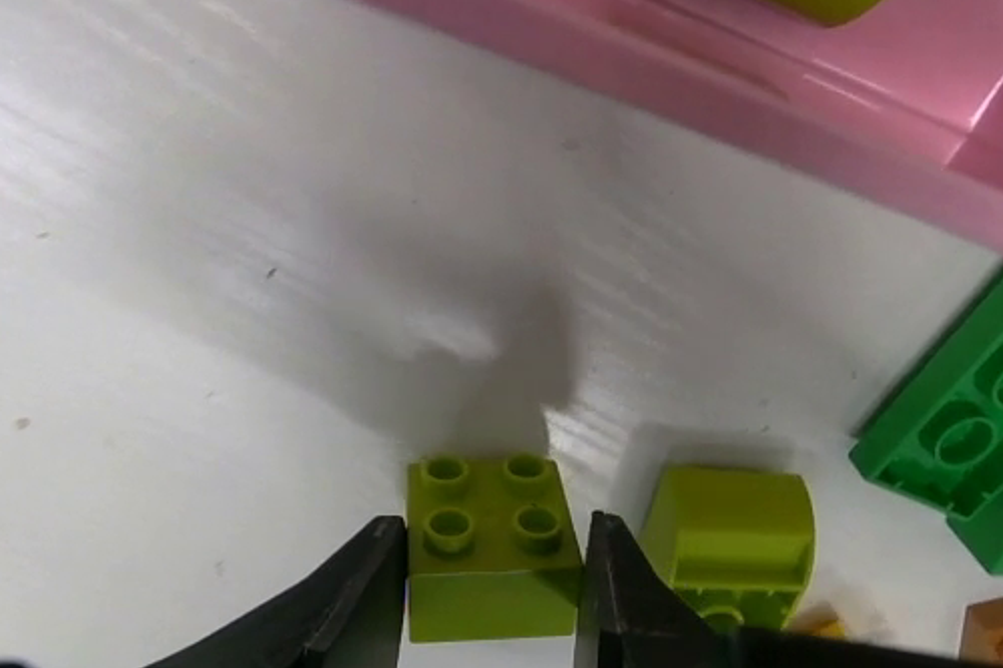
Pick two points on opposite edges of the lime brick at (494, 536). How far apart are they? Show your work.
Physical span ≈ 3.6 cm
Edge pixels: (493, 460), (496, 639)
Apparent span = √((496 − 493)² + (639 − 460)²) = 179 px
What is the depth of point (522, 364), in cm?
15.5
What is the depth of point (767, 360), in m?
0.16
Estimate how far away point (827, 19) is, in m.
0.11
